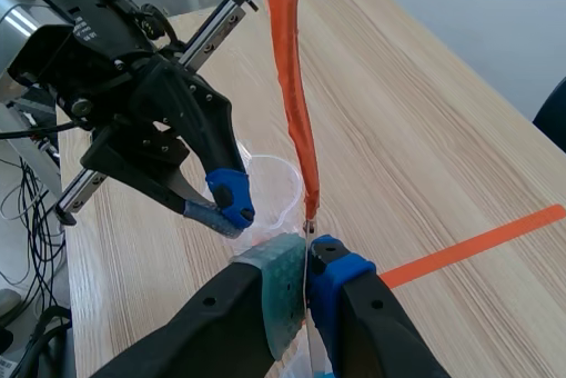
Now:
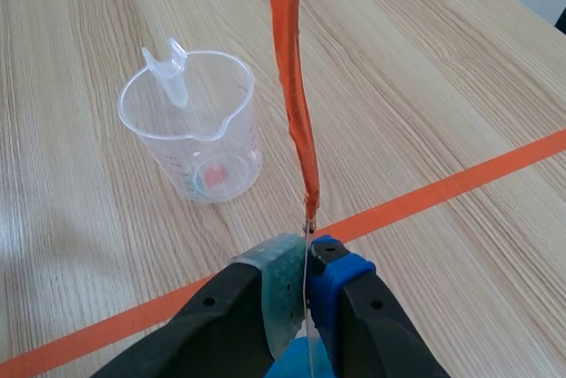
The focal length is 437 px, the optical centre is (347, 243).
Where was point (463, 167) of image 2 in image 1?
[455, 241]
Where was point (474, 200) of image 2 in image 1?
[462, 269]
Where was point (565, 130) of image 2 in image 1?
[535, 213]
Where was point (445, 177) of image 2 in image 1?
[441, 249]
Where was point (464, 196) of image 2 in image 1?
[455, 265]
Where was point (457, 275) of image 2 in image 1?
[447, 327]
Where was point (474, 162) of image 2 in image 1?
[464, 238]
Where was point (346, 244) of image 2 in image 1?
hidden
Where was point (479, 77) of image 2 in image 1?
[471, 166]
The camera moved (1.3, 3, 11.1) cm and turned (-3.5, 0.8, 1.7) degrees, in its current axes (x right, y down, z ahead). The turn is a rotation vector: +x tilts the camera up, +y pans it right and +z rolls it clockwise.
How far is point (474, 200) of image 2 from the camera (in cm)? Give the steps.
Match in image 1: (462, 269)
Lens distortion: small
Without the rotation = (462, 269) rotated by (3.5, -0.8, -1.7) degrees = (456, 239)
Parallax in y = 239 - 200 = 39 px
Pixels from centre = 239 - 243 = -4 px
Depth = (focal length * move down - pixels from centre * move ahead) / parallax = (437 * 3 - (-4) * 11.1) / 39 = (1311 - (-44.4)) / 39 = 1355.4 / 39 = 34.8 cm
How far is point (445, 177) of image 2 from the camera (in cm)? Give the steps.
Match in image 1: (441, 249)
Lens distortion: small
Without the rotation = (441, 249) rotated by (3.5, -0.8, -1.7) degrees = (434, 220)
Parallax in y = 220 - 177 = 43 px
Pixels from centre = 220 - 243 = -23 px
Depth = (focal length * move down - pixels from centre * move ahead) / parallax = (437 * 3 - (-23) * 11.1) / 43 = (1311 - (-255.3)) / 43 = 1566.3 / 43 = 36.4 cm
